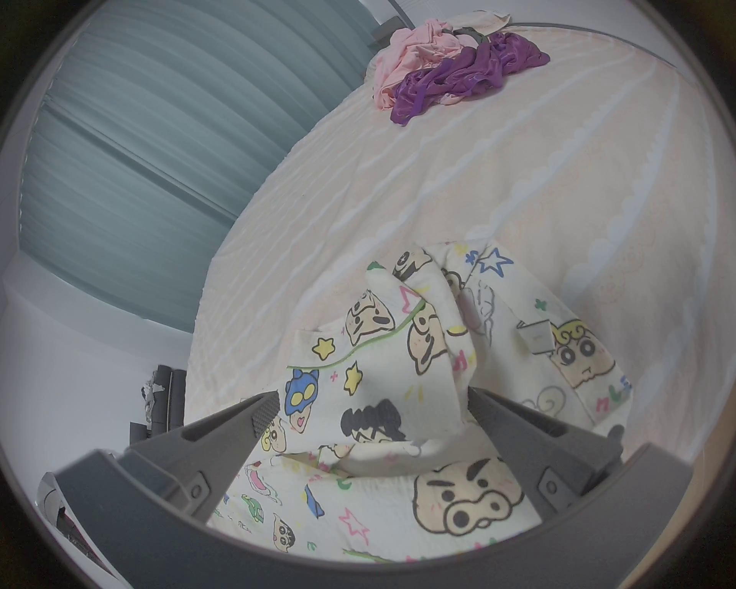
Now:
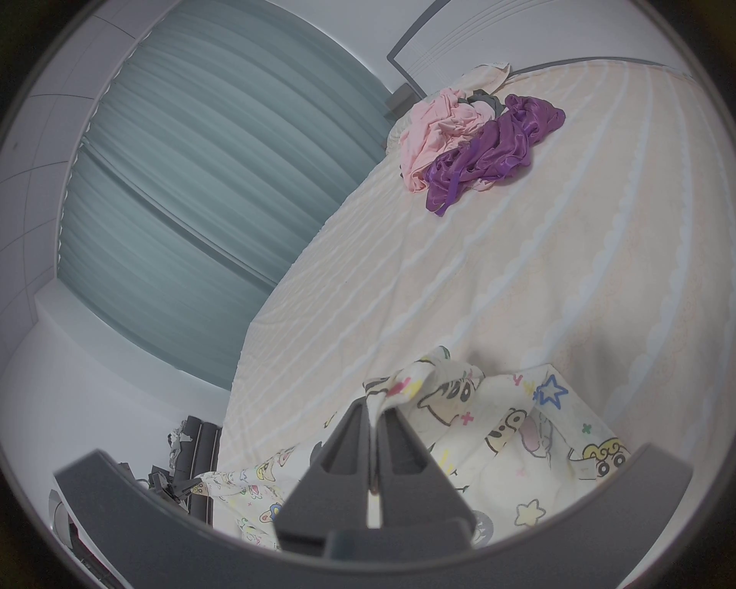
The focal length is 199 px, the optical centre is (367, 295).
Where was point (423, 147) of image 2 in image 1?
[396, 67]
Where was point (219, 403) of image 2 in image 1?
[187, 348]
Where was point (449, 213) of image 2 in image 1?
[412, 122]
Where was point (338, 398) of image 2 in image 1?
[284, 300]
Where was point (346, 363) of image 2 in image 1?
[294, 265]
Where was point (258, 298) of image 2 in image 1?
[218, 232]
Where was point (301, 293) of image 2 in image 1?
[260, 217]
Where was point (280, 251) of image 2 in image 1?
[242, 182]
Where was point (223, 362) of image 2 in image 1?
[187, 305]
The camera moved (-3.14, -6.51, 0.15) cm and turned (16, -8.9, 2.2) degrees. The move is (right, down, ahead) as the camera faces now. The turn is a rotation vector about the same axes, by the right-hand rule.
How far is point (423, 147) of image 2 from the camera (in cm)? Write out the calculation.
Same point in image 1: (396, 67)
Lens distortion: too large to triangulate
Depth by eye: about 40.9 cm
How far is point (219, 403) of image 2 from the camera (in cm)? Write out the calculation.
Same point in image 1: (187, 348)
Lens distortion: too large to triangulate
Depth by eye: about 176.1 cm
